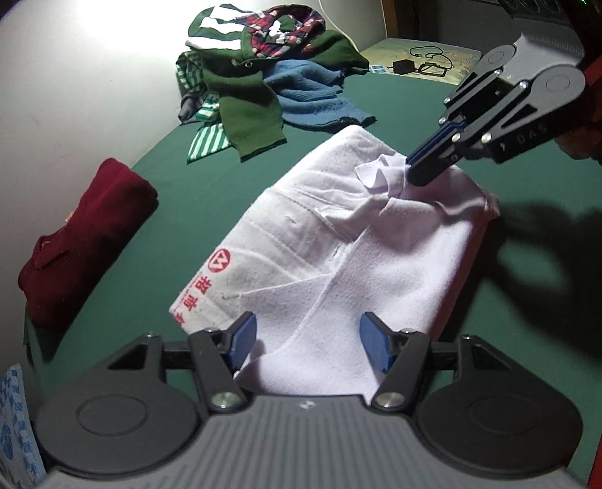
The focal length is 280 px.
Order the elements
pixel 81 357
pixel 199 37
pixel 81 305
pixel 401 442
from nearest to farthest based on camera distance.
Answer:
pixel 401 442 < pixel 81 357 < pixel 81 305 < pixel 199 37

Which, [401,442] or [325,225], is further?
[325,225]

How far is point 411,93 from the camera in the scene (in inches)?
15.36

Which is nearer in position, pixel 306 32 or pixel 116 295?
pixel 116 295

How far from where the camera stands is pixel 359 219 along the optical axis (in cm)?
19.7

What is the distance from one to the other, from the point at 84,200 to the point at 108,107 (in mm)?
212

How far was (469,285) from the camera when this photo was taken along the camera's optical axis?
7.65 inches

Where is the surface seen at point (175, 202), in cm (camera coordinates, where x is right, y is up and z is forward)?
(-18.6, 6.7, 35.2)

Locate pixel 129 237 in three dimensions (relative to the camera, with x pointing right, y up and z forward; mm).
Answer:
(-249, 19, 330)

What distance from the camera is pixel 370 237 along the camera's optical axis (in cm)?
19.2

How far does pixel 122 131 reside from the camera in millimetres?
440

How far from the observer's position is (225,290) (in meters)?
0.186

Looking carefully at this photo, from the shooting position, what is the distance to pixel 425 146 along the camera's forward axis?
189 mm

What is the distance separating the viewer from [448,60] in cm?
77.5

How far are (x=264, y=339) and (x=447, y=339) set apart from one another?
127 millimetres

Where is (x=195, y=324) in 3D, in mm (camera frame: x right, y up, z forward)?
(-78, -50, 177)

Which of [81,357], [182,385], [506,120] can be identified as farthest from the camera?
[81,357]

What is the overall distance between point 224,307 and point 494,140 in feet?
0.660

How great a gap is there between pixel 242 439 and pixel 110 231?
36.3 cm

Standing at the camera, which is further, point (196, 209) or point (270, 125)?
point (270, 125)

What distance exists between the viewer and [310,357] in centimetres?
15.6

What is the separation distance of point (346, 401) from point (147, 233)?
357 millimetres

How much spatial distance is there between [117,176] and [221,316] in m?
0.323
